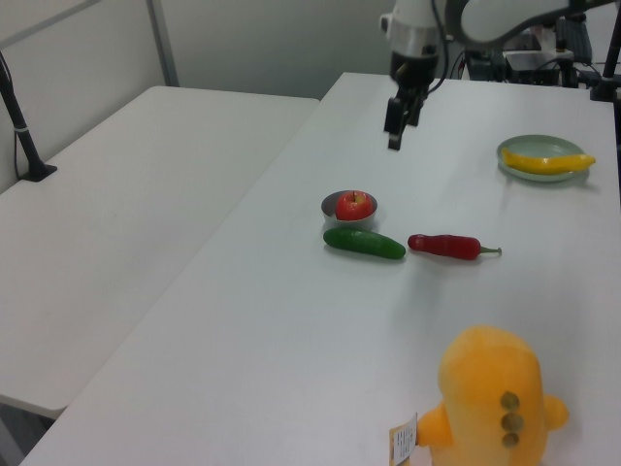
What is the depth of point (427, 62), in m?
0.936
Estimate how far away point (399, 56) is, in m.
0.948
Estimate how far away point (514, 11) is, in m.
0.769
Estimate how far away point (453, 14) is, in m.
0.796
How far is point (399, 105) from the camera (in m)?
0.953
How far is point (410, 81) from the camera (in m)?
0.954
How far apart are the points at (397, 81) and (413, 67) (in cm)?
3.9
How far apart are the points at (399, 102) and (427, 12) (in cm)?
14.3
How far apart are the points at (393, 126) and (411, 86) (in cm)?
7.1
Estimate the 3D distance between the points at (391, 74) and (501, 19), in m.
0.233
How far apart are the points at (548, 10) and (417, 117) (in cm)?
34.1
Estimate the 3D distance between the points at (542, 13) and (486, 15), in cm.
7.3
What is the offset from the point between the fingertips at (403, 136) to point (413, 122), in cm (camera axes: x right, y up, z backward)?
2.3, 2.9, -2.4
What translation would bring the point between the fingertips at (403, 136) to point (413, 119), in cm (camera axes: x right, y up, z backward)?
2.3, 3.4, -2.0
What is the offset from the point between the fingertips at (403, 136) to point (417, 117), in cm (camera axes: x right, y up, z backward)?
2.9, 3.6, -1.4
